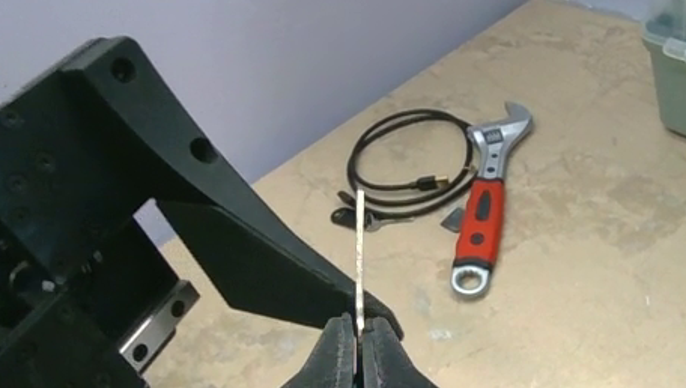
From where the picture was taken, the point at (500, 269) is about 553mm away.
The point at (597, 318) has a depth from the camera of 488mm.
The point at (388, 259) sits 603mm from the camera.
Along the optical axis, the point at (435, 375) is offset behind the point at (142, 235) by 274mm.
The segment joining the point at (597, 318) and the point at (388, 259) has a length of 193mm.
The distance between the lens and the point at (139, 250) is 223mm.
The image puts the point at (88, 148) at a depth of 196mm.
